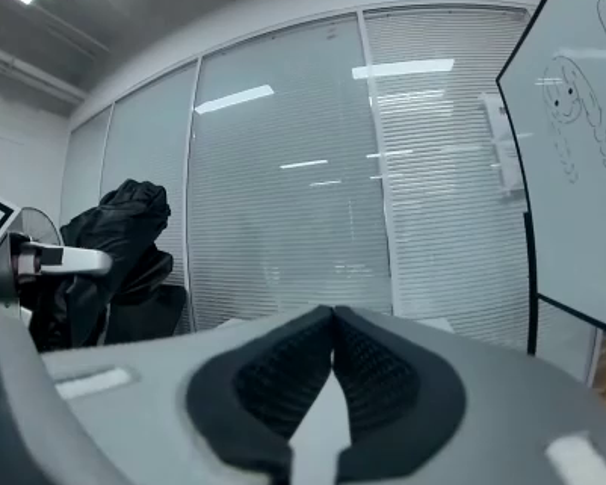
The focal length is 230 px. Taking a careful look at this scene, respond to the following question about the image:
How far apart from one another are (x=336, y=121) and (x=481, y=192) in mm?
758

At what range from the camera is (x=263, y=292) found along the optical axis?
114.6 centimetres

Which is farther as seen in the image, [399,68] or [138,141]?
[138,141]

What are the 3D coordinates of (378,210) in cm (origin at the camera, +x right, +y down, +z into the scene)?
(32.8, -13.2, 94.8)

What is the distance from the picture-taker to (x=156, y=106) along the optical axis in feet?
4.57

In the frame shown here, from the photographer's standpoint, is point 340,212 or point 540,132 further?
point 340,212

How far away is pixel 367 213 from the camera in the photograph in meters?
0.96

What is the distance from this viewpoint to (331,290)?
1.04 metres

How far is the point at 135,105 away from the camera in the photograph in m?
1.49

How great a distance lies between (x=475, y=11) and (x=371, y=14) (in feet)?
2.19

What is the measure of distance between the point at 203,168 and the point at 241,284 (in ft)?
2.25

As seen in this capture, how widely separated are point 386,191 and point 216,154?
3.087ft

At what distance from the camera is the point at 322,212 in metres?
1.03

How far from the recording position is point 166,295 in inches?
49.11

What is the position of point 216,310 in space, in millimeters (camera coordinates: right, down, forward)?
(-470, 379, 1248)

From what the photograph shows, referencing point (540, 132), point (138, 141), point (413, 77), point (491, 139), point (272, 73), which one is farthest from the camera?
point (138, 141)

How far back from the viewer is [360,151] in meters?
0.95
